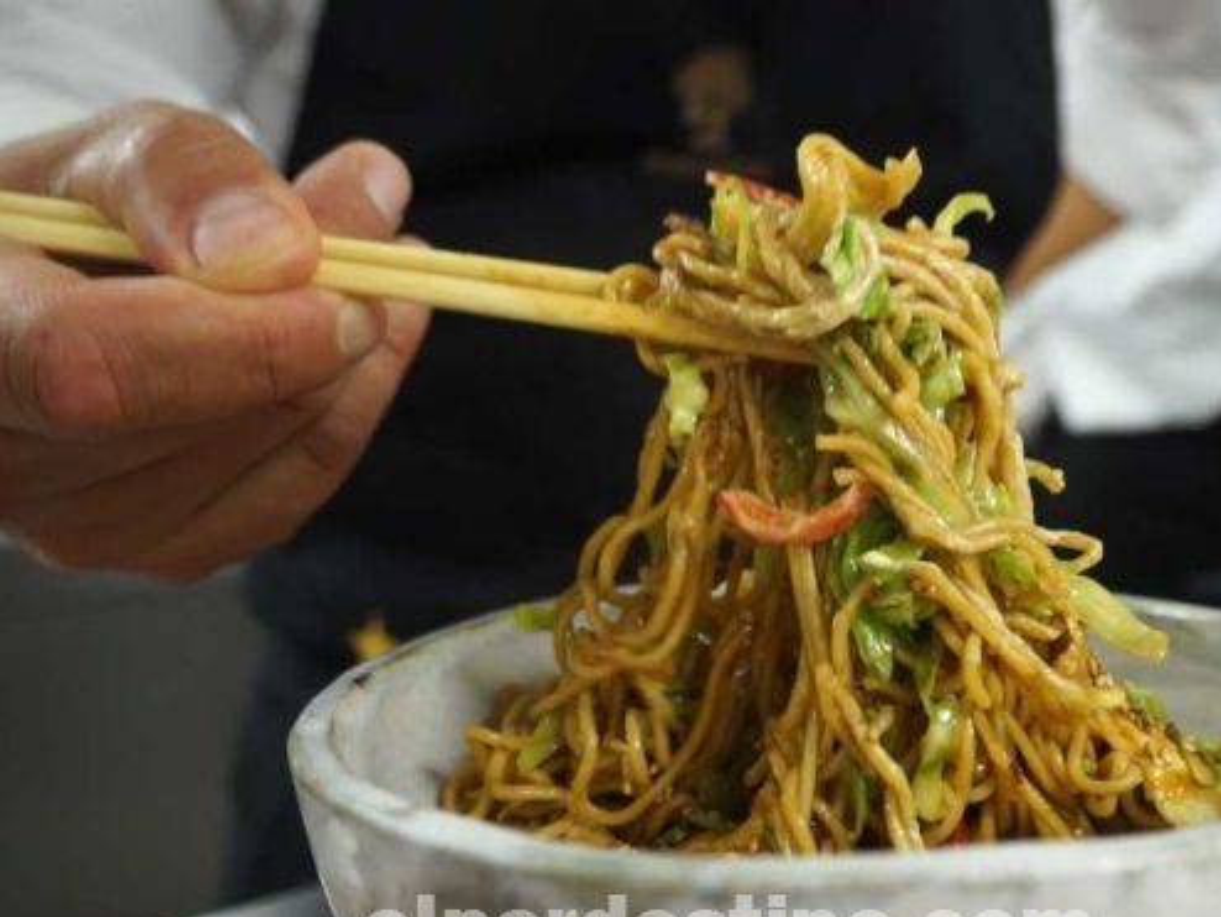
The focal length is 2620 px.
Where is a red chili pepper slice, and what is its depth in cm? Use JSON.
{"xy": [789, 520], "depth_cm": 46.8}
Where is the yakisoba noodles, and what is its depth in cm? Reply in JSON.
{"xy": [836, 574], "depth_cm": 46.6}
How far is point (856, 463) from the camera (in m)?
0.461
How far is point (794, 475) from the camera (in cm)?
48.5
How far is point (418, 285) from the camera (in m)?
0.478
